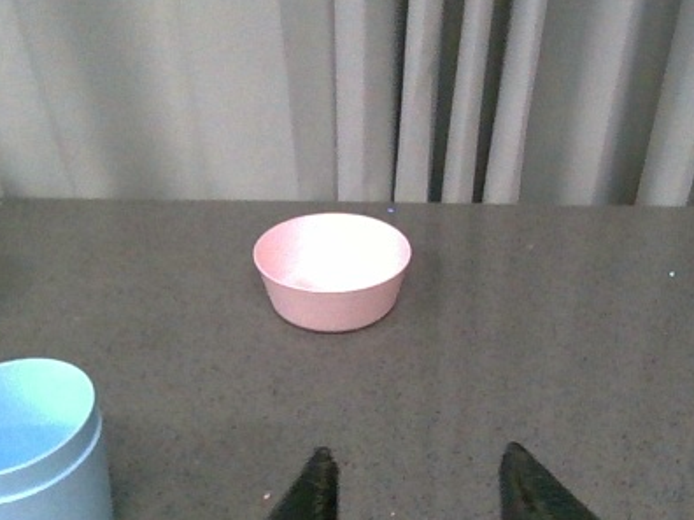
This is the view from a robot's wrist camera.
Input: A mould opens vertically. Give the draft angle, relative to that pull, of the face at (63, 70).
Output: 2 deg
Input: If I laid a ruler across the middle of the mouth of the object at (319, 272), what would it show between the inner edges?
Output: 4.9 inches
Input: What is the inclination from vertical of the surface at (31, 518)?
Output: 9 deg
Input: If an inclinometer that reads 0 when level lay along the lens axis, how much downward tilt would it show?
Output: 29 deg
